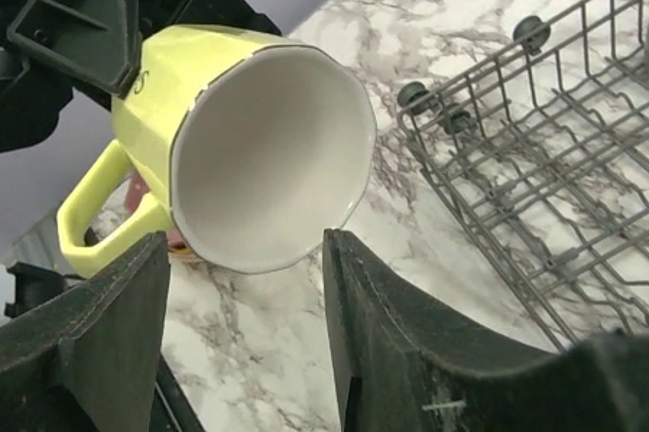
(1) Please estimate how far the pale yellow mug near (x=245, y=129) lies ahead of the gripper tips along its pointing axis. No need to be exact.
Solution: Approx. 0.07 m.
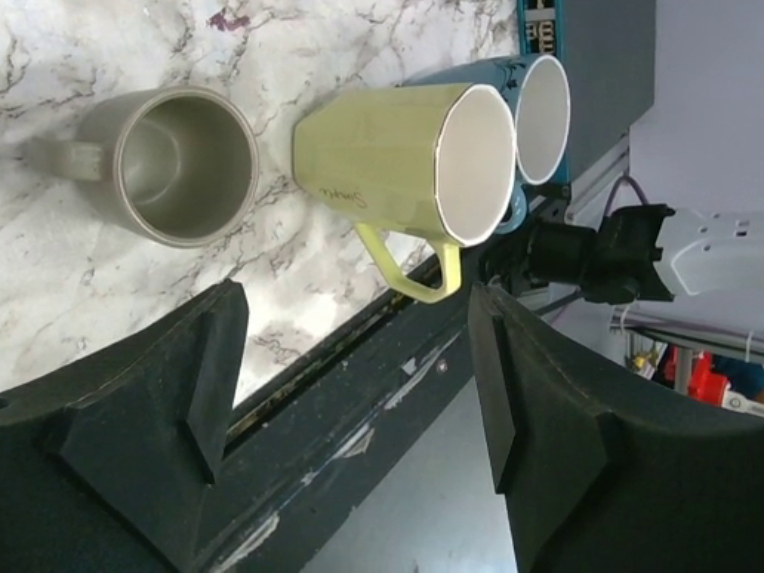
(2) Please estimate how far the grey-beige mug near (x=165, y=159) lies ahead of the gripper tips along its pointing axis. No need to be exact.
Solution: Approx. 0.12 m.
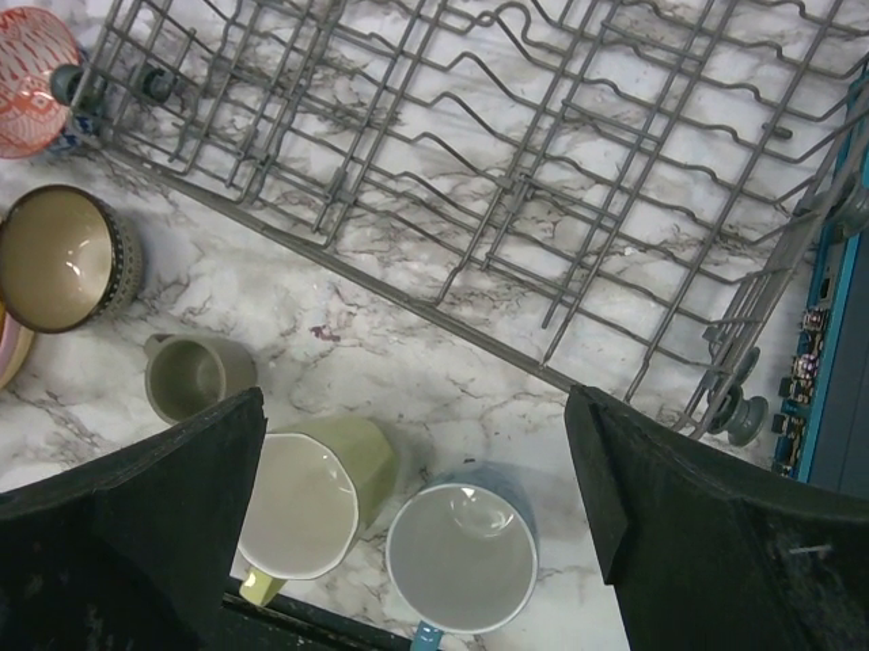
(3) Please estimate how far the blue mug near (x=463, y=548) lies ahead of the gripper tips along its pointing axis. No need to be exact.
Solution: Approx. 0.03 m.
